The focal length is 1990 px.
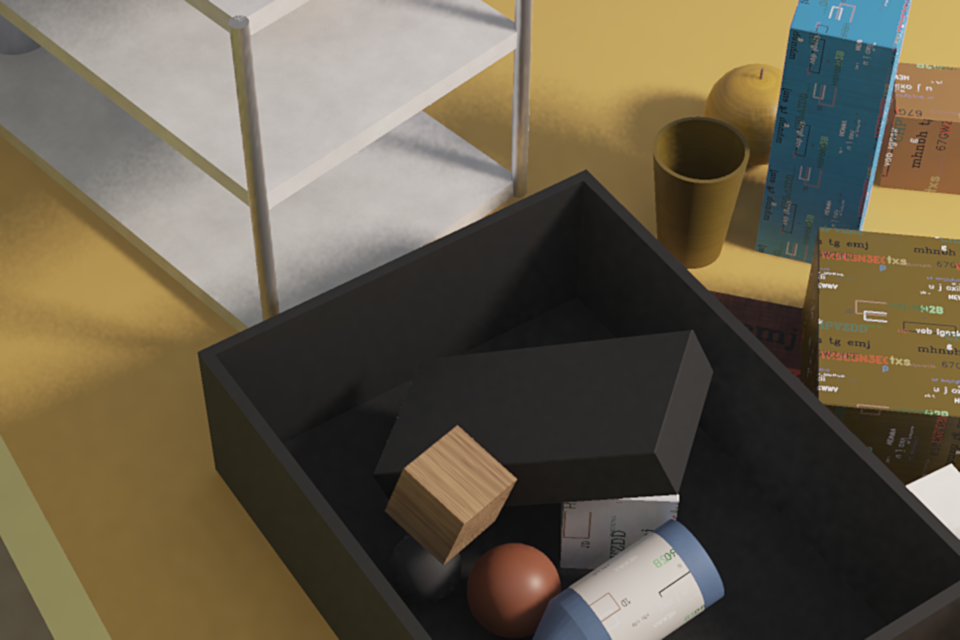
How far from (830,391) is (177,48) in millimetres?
505

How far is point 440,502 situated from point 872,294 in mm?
347

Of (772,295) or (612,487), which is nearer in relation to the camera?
(612,487)

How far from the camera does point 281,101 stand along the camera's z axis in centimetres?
134.2

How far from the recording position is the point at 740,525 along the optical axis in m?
1.302

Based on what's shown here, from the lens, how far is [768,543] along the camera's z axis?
1293mm

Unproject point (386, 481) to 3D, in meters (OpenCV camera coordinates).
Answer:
(-0.059, 0.102, 1.254)

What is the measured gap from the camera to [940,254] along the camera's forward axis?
4.403 feet

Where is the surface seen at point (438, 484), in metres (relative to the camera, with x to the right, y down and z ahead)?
(-0.024, 0.096, 1.164)

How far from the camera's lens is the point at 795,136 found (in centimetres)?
138.1

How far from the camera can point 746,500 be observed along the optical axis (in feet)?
4.318

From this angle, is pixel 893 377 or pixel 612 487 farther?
pixel 893 377

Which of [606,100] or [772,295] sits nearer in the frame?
[772,295]

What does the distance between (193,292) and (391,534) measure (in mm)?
262

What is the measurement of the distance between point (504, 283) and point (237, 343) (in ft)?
0.701

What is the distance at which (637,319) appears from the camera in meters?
1.369

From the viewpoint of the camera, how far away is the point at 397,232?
146.5 centimetres
